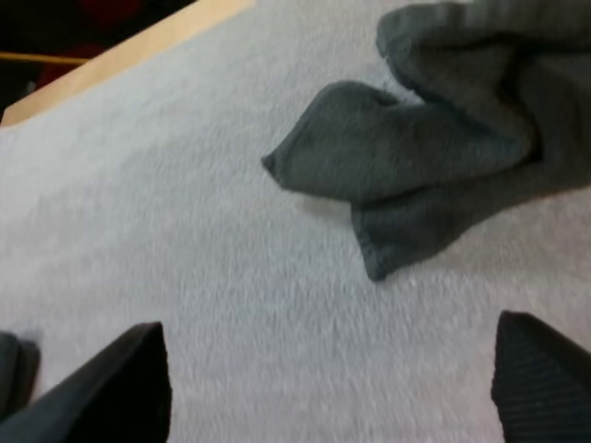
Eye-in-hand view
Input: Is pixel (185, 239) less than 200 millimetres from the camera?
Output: no
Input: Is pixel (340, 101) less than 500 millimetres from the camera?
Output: yes
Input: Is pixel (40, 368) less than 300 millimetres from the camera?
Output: no
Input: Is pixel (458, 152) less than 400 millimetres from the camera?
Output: yes
